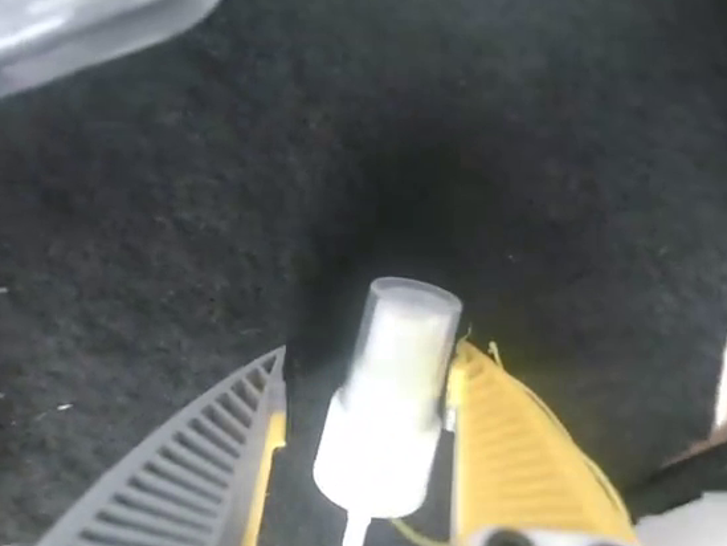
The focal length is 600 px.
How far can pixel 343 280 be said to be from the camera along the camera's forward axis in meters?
0.126

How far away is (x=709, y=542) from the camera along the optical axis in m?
0.122

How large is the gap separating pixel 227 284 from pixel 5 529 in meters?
0.095

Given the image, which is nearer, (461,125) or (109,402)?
(461,125)

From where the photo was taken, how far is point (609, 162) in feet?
0.374

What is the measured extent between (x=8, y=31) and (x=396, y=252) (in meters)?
0.086

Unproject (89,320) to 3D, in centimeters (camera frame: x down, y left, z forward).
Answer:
(1.1, 6.2, 13.5)

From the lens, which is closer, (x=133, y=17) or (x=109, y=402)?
(x=133, y=17)

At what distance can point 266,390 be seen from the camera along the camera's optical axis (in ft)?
0.369

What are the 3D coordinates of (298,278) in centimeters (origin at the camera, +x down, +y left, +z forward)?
(0.1, 1.4, 12.7)

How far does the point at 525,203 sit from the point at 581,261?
1.6cm

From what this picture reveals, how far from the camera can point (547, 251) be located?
12.0 cm

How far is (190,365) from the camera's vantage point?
13.6 cm

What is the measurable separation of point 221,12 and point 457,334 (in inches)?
3.07

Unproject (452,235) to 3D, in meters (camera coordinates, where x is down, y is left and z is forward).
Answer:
(-0.008, -0.018, 0.121)

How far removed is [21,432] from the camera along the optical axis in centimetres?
14.6

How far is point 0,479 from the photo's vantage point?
0.151 meters

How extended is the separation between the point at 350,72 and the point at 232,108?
0.079 feet

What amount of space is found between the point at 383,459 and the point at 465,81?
72mm

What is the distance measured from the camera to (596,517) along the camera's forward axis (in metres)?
0.084
